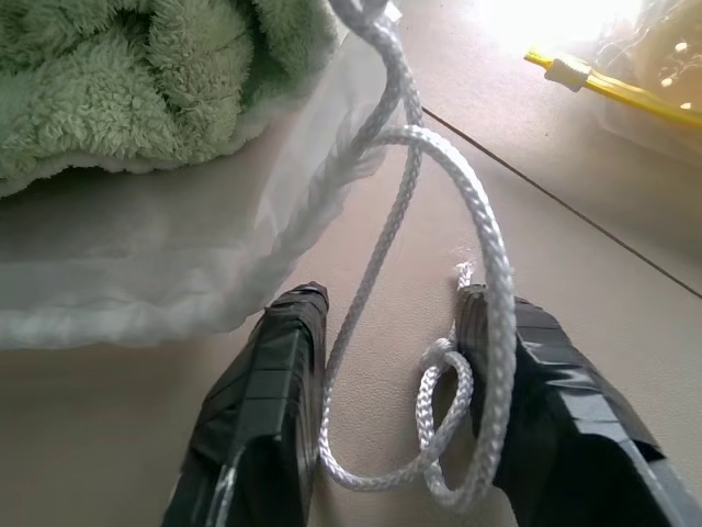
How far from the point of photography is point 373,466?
8.8cm

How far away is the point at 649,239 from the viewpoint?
0.132 m

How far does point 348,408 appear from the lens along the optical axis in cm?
9.5

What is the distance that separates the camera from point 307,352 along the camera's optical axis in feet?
0.230

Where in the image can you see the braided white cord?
(438,331)

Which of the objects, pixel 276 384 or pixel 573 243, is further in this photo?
pixel 573 243

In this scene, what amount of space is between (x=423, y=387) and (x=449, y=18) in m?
0.188

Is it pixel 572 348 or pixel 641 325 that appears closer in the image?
pixel 572 348

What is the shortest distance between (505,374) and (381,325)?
0.156 ft

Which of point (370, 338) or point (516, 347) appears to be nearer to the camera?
point (516, 347)

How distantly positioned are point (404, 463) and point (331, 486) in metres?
0.015

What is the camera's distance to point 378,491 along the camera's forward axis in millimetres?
80

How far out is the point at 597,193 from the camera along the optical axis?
144mm

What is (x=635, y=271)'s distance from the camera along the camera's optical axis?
0.411 feet

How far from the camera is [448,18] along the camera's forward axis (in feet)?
0.684

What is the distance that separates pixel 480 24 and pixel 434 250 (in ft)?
0.469

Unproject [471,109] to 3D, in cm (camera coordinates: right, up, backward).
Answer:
(5.1, 6.0, -16.9)

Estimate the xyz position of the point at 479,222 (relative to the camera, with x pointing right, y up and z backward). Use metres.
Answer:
(0.020, 0.006, -0.063)
